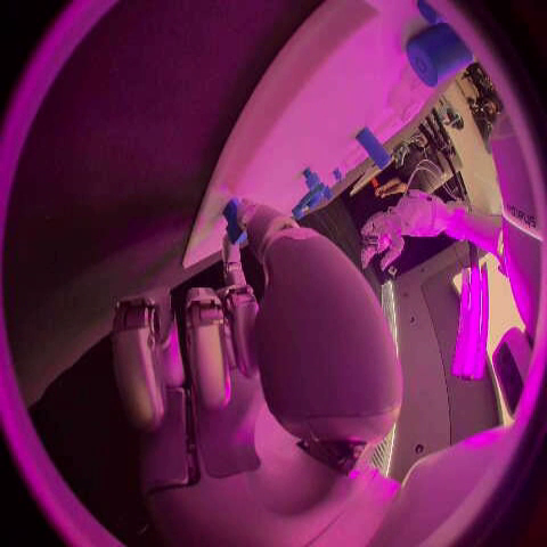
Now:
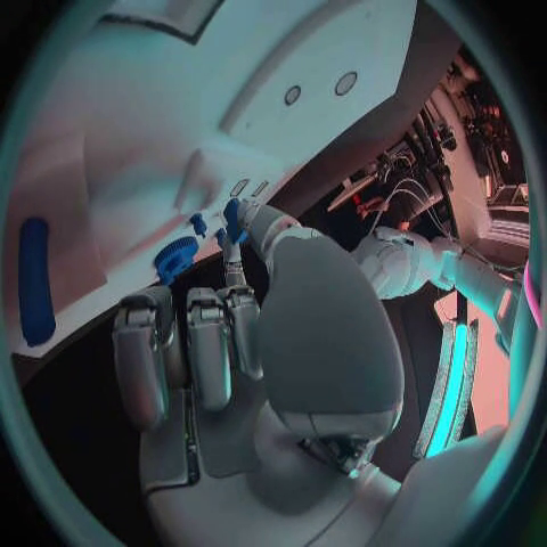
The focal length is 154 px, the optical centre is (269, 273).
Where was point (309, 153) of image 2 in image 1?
hidden
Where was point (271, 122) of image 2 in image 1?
[383, 133]
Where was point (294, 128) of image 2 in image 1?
[385, 135]
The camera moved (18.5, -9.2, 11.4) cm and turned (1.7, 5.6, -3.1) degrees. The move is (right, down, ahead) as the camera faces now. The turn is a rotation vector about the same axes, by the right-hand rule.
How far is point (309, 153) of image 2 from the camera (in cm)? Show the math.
In image 1: hidden, so can't triangulate
Estimated depth ≈ 16.4 cm
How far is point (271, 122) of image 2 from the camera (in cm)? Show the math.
In image 1: (383, 133)
Lens distortion: too large to triangulate
Estimated depth ≈ 8.7 cm
